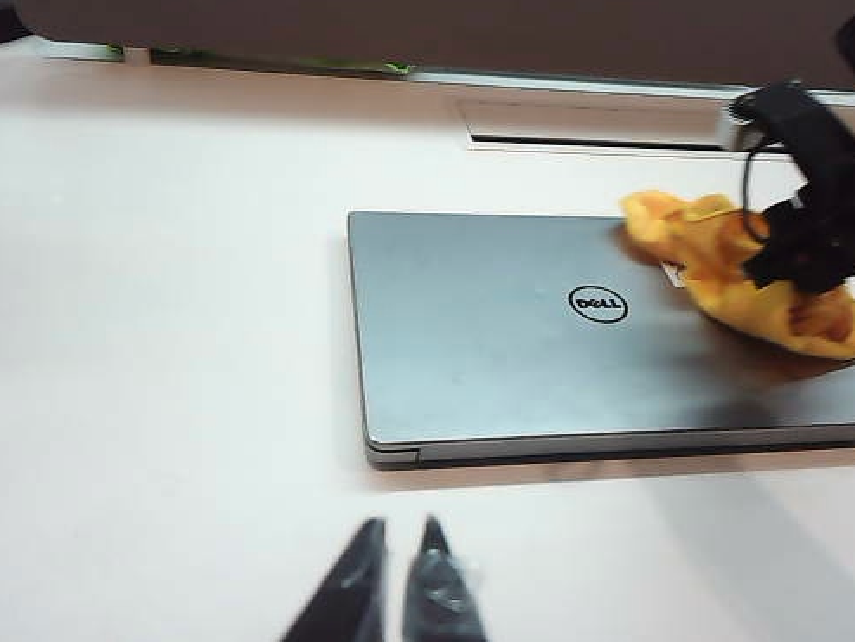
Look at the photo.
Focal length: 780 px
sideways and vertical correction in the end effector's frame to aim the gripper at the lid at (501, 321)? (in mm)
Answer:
19mm right and 208mm down
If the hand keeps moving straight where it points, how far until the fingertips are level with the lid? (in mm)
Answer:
about 343mm
